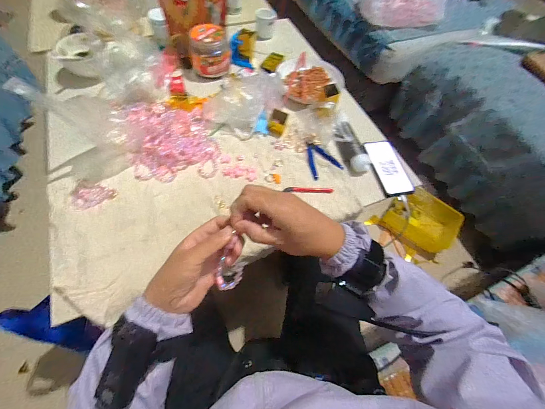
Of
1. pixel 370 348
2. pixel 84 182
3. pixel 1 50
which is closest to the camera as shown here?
pixel 84 182

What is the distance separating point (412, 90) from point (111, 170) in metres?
1.20

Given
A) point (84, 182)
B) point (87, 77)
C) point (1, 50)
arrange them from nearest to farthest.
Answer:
point (84, 182) < point (87, 77) < point (1, 50)

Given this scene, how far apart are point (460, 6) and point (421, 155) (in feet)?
2.37

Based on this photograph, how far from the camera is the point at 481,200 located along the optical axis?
980 mm

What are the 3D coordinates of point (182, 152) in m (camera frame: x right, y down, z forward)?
(-0.202, -0.116, 0.547)

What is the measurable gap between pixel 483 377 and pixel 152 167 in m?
0.62

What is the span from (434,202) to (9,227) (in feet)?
5.67

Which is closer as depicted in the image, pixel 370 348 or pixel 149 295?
pixel 149 295

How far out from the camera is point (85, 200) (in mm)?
497

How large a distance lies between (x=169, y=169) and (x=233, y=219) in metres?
0.33

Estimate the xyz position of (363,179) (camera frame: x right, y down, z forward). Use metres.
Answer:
(0.215, -0.060, 0.573)

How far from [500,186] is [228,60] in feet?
3.33

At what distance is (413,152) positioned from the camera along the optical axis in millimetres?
1136

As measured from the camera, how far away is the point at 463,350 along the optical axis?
25.5 centimetres

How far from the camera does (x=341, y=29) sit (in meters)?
1.16

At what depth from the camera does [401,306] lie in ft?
0.89

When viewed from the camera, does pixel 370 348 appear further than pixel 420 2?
No

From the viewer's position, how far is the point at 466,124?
902 millimetres

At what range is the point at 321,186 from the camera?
559mm

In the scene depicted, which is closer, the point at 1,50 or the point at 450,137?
the point at 450,137

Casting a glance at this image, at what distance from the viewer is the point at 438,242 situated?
3.319ft

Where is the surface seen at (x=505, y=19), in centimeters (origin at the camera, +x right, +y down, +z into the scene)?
(91.9, -72.8, 96.0)
